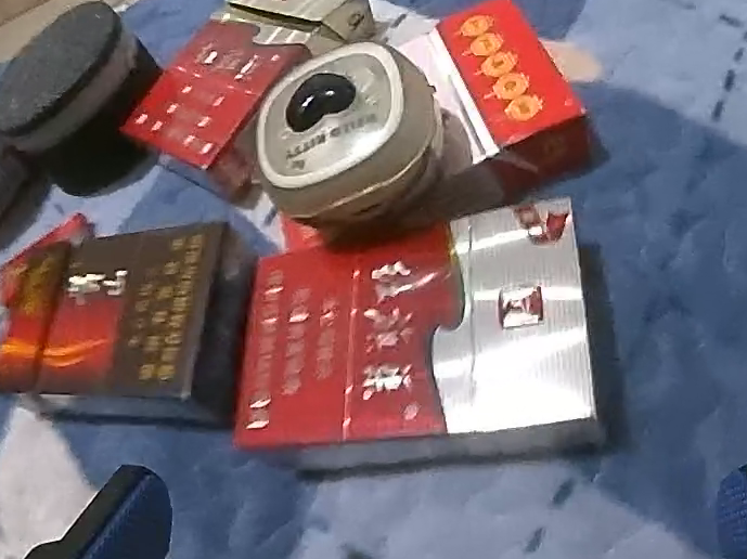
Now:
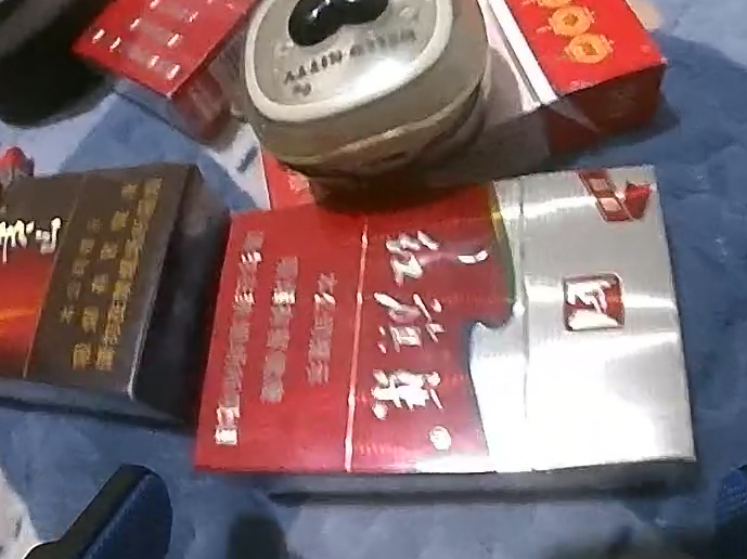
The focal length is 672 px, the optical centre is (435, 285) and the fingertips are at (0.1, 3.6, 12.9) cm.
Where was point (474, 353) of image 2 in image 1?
[435, 349]
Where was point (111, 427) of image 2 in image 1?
[169, 430]
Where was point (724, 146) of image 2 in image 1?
[648, 173]
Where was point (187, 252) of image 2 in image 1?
[225, 289]
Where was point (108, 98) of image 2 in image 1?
[154, 169]
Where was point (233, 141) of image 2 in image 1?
[258, 201]
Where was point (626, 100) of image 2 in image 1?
[559, 145]
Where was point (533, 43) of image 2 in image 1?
[481, 107]
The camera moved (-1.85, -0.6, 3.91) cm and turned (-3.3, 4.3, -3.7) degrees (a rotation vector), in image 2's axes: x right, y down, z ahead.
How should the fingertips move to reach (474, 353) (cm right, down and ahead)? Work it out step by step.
In image 1: (435, 349)
Lens distortion: small
Without the rotation = (435, 349) rotated by (3.3, -4.3, 3.7) degrees = (382, 308)
Parallax in x = 382 - 474 = -92 px
Pixels from centre = 382 - 435 = -53 px
Depth = (focal length * move right - pixels from centre * move ahead) / parallax = (672 * (-1.85) - (-53) * 3.91) / (-92) = (-1243.2 - (-207.23)) / (-92) = -1035.97 / (-92) = 11.3 cm
Right of the camera = (x - centre x) * depth / focal length = (474 - 435) * 11.3 / 672 = 0.7 cm
Down from the camera = (y - centre y) * depth / focal length = (353 - 285) * 11.3 / 672 = 1.1 cm
From the fingertips = (right, down, depth) - fingertips = (0.7, 1.1, 11.3) - (0.1, 3.6, 12.9) = (0.6, -2.5, -1.6) cm
Between the fingers? no
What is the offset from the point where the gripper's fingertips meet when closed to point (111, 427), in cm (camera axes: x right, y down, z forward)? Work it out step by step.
In image 1: (169, 430)
Lens distortion: significant, but it mostly cancels in the depth
Without the rotation = (169, 430) rotated by (3.3, -4.3, 3.7) degrees = (104, 375)
Parallax in y = 375 - 427 = -52 px
Pixels from centre = 375 - 285 = 90 px
Depth = (focal length * move down - pixels from centre * move ahead) / parallax = (672 * (-0.6) - 90 * 3.91) / (-52) = (-403.2 - 351.9) / (-52) = -755.1 / (-52) = 14.5 cm
Right of the camera: about -7.8 cm
Down from the camera: about 3.4 cm
From the fingertips = (right, down, depth) - fingertips = (-7.8, 3.4, 14.5) - (0.1, 3.6, 12.9) = (-7.9, -0.2, 1.6) cm
Between the fingers? no
